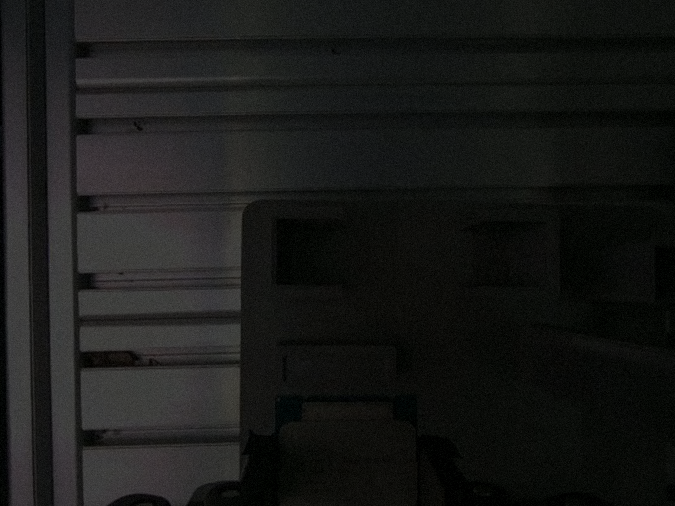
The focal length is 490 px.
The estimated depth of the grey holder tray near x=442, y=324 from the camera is 0.244 m.
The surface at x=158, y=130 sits 0.250 m from the camera.
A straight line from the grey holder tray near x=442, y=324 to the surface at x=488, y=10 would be 0.167 m long.
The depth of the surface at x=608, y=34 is 0.265 m.
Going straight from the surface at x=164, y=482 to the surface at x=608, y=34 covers 0.329 m.
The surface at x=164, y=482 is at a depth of 0.238 m.
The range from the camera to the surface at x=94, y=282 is 0.244 m.
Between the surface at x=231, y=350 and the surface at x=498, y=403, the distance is 0.138 m.
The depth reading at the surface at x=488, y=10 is 0.261 m.
